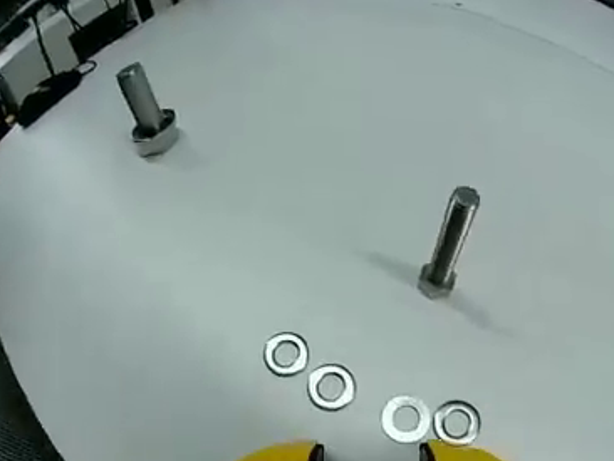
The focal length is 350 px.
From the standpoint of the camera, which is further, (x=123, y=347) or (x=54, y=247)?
(x=54, y=247)

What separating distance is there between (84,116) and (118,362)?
0.30m

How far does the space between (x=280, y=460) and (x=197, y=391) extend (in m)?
0.07

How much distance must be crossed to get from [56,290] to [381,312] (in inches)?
7.96

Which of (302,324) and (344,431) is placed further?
(302,324)

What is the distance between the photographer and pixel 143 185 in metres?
0.23

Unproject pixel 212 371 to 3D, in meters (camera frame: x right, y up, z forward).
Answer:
(-0.043, -0.060, 0.143)

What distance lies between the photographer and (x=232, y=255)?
17.8 centimetres

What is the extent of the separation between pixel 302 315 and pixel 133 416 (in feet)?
0.31

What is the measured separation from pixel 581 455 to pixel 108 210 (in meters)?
0.30

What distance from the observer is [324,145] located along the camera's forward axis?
8.59 inches

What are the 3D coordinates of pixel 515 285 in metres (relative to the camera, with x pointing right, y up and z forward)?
(0.099, -0.024, 0.146)

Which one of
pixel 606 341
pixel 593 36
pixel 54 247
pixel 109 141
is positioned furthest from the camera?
pixel 593 36

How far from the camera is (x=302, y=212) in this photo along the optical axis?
7.40 inches

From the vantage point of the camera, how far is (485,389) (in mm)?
121

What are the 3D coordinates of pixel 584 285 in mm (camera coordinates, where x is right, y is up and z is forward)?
(141, -23, 139)

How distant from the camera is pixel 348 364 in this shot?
5.40 inches

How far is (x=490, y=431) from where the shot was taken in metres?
0.11

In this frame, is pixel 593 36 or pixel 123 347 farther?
pixel 593 36

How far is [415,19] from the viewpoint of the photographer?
0.35m

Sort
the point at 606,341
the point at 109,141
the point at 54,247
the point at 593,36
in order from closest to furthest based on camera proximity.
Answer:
the point at 606,341
the point at 54,247
the point at 109,141
the point at 593,36

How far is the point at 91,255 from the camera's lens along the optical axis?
7.77 inches

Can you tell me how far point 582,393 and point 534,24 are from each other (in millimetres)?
477
